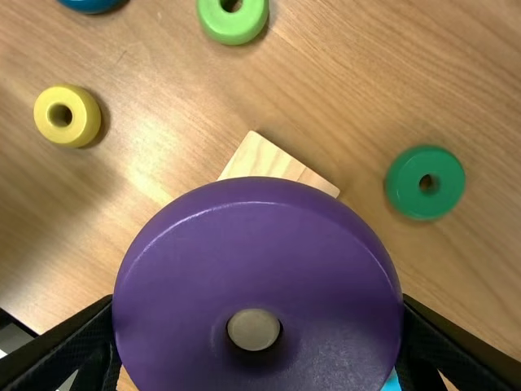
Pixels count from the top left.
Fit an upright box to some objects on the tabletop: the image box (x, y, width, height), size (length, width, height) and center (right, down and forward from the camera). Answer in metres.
1. yellow ring: [33, 85, 68, 62]; [0.048, 0.045, 0.021]; [-0.151, -0.063, 0.249] m

